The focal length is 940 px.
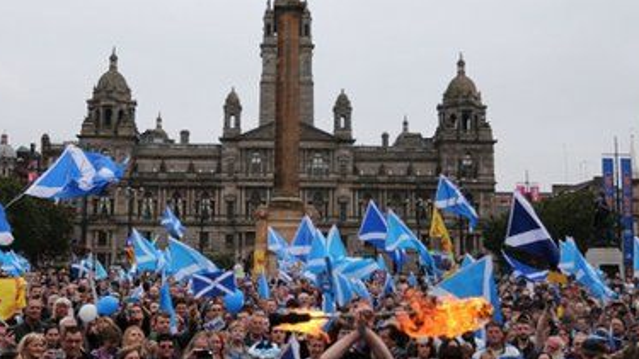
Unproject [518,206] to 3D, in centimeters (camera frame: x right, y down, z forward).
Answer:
(313, 43, 1487)

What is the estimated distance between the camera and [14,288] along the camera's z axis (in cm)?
1321

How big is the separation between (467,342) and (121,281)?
19.5m

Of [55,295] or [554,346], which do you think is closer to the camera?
[554,346]

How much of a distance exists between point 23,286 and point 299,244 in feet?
52.6

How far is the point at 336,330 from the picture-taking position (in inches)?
393

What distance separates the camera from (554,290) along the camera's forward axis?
22.7 m

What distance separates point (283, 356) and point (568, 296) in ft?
42.7

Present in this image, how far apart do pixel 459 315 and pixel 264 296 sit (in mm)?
13300

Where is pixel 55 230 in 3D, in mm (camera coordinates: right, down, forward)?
(-21615, 4185, 76132)

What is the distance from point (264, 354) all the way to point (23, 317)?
4585mm

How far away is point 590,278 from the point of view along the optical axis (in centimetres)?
1857

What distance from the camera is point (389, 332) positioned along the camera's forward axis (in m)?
9.23

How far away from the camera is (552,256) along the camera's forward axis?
1395 centimetres

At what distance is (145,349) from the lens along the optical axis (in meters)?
8.74

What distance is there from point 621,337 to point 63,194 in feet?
38.8

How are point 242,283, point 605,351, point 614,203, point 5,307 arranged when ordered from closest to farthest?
point 605,351, point 5,307, point 242,283, point 614,203

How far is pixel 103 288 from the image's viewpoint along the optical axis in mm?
24606

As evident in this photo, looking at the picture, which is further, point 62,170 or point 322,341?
point 62,170

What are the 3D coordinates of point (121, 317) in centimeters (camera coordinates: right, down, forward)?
(-277, 193, 1308)

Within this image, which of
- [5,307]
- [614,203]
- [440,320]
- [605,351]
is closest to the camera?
[440,320]

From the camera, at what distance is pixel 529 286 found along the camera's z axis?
27.0 meters

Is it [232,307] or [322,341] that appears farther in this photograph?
[232,307]
